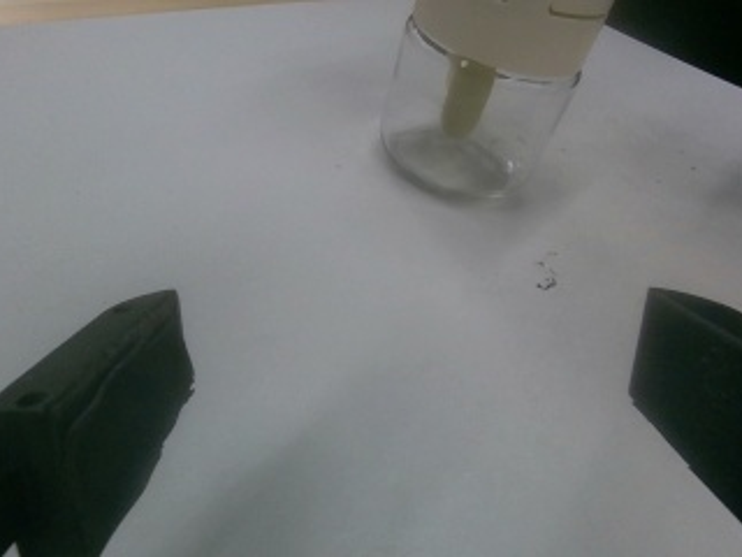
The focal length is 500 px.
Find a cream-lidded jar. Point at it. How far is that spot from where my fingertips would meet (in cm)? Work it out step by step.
Where the fingertips would meet: pixel (405, 307), depth ≈ 11.2 cm
Cream-lidded jar: pixel (490, 59), depth ≈ 20.1 cm
Forward = object depth − fingertip depth = 20.1 − 11.2 = 8.9 cm
Right of the fingertips ≈ 4.3 cm
Down from the fingertips ≈ -9.4 cm
Total distance = √(forward² + right² + down²) = √(8.9² + 4.3² + (-9.4)²) = 13.6 cm
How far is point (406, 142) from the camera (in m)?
0.247
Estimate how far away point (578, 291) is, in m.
0.231
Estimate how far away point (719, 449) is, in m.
0.074
